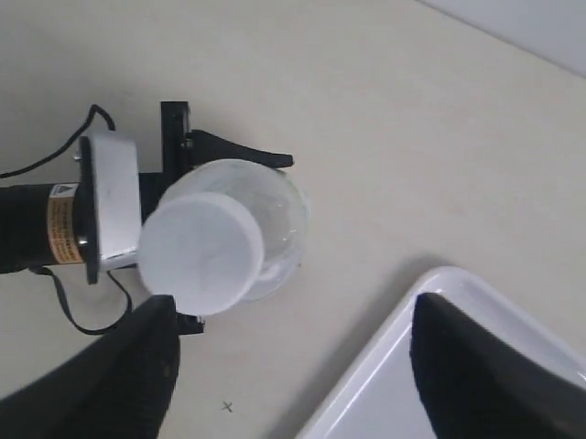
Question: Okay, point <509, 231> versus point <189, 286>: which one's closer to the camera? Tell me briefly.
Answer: That's point <189, 286>.

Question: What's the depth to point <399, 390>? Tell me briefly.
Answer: 32.5cm from the camera.

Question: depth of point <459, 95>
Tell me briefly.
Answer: The depth is 38.2cm.

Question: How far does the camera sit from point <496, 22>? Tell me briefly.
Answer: 37.4cm or so.

